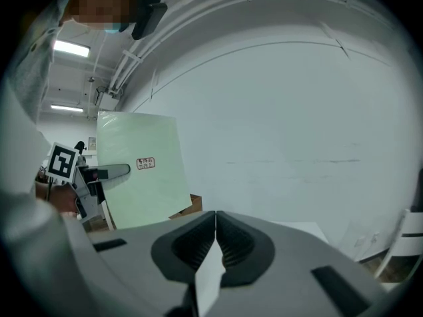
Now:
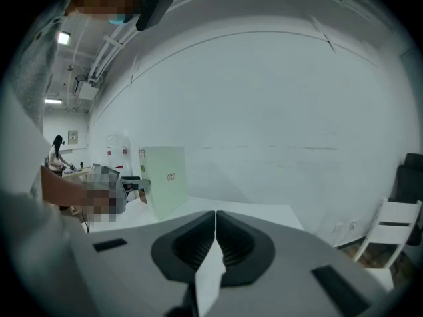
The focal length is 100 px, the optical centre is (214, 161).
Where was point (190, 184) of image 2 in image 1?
[211, 198]
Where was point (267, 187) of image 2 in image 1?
[291, 203]
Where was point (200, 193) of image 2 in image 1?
[221, 208]
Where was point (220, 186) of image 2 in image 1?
[243, 202]
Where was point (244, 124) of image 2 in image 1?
[268, 139]
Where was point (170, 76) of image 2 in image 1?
[190, 91]
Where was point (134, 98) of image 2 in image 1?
[155, 111]
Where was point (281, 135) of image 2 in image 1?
[305, 150]
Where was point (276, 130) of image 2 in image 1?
[300, 145]
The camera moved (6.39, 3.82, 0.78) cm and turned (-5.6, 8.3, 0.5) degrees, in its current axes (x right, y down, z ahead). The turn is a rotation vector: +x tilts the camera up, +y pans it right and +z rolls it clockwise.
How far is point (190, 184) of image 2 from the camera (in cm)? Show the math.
Match in image 1: (211, 198)
Lens distortion: small
Corrected for the turn = (211, 198) rotated by (5.6, -8.3, -0.5) degrees = (197, 188)
Disparity in x = 197 - 190 = 7 px, too small to triangulate
Depth by eye ≈ 82.8 cm
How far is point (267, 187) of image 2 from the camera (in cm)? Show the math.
Match in image 1: (291, 203)
Lens distortion: too large to triangulate
Depth by eye ≈ 62.9 cm
